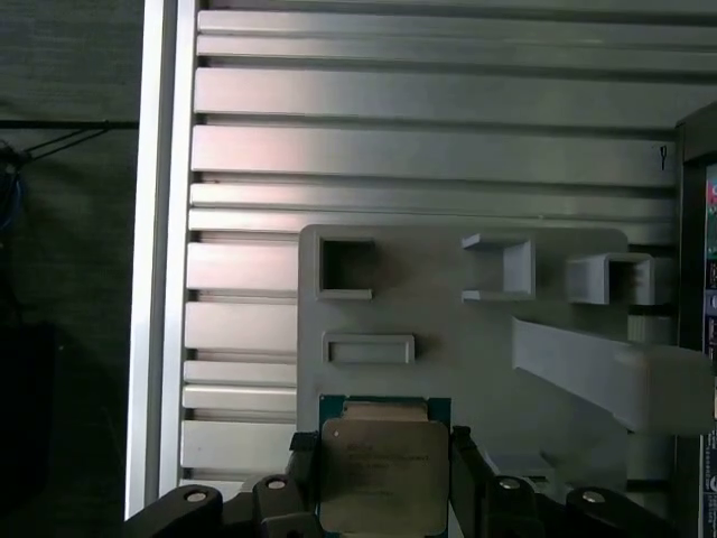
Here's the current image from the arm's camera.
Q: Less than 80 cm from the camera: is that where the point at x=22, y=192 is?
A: no
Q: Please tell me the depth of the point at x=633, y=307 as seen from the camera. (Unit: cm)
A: about 29.8 cm
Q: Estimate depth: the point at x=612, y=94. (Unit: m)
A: about 0.301 m
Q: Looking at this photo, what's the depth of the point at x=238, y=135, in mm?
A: about 301 mm
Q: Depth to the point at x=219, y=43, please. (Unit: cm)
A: about 30.3 cm
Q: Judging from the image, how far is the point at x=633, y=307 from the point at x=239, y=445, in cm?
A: about 28.1 cm
